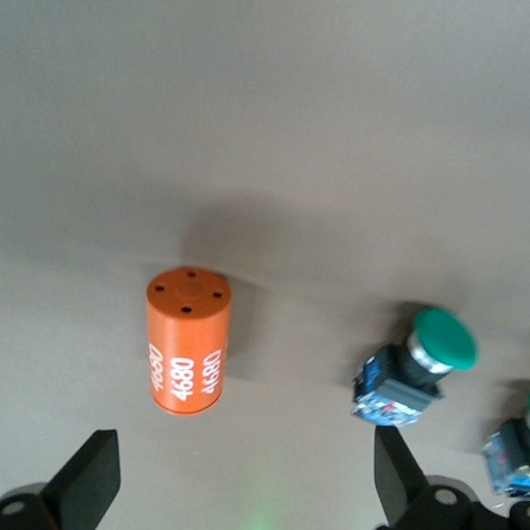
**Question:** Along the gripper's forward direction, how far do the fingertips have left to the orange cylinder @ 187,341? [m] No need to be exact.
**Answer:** approximately 0.07 m

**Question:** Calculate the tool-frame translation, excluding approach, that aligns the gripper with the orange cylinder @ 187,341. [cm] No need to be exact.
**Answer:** left: 4 cm, then up: 2 cm

